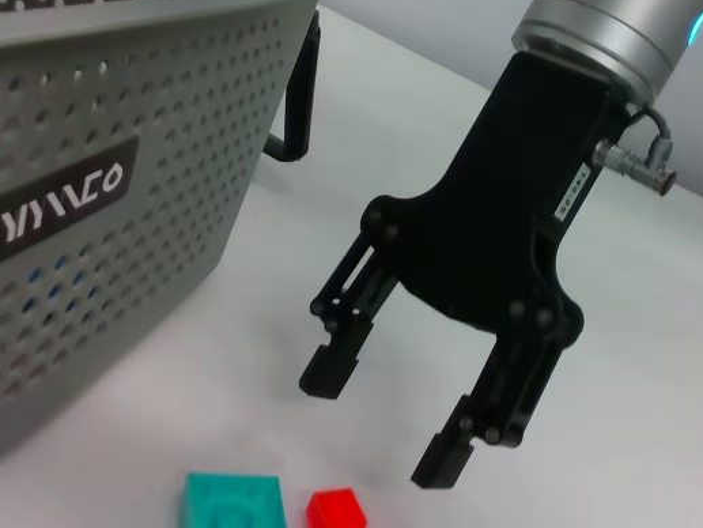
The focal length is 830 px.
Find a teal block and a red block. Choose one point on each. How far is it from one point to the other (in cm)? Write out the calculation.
Teal block: at (219, 501), depth ≈ 26.6 cm
Red block: at (333, 508), depth ≈ 27.8 cm
Gap in the image plane ≈ 3.6 cm
Depth gap = 27.8 - 26.6 = 1.2 cm
Total distance = √(gap in the image plane² + depth gap²) = √(3.6² + 1.2²) = 3.8 cm
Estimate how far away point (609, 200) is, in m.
0.720
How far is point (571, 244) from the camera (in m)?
0.601
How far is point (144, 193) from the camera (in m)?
0.260
